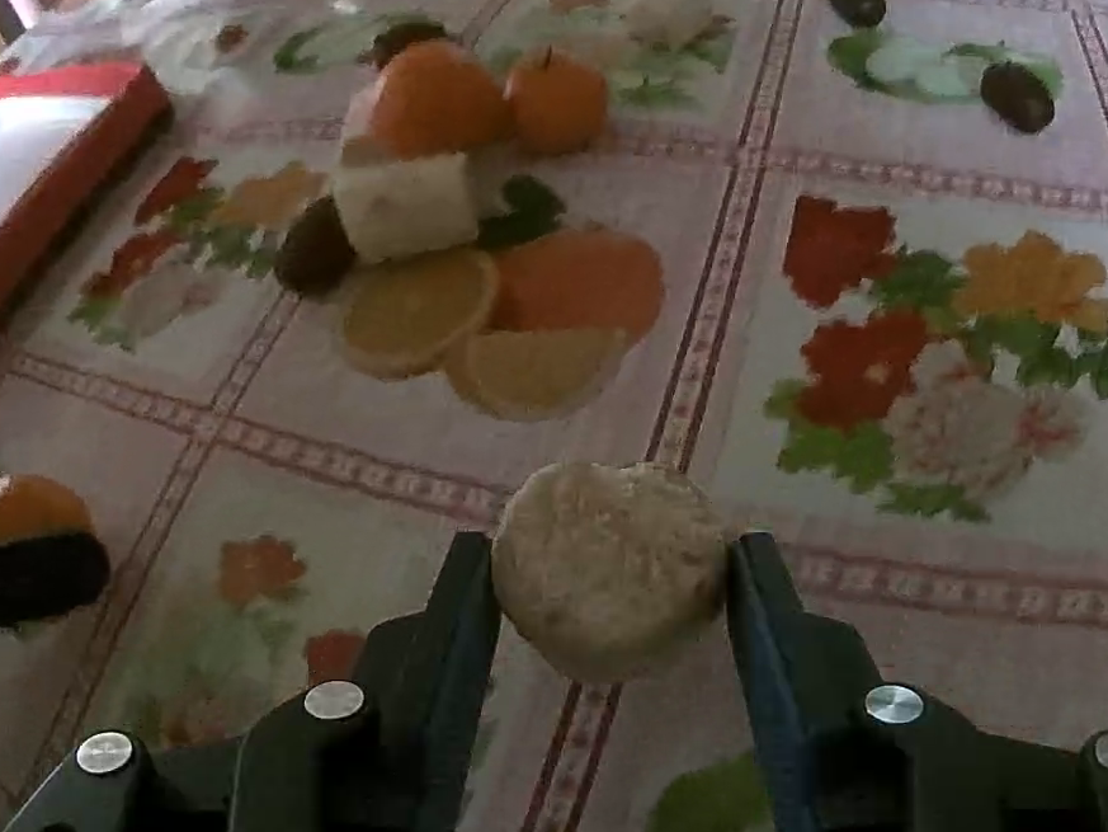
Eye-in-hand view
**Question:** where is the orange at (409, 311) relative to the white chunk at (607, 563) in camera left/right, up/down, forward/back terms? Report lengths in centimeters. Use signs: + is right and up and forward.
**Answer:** [-5.3, 4.0, 10.3]

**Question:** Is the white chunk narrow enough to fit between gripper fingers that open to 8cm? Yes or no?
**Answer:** yes

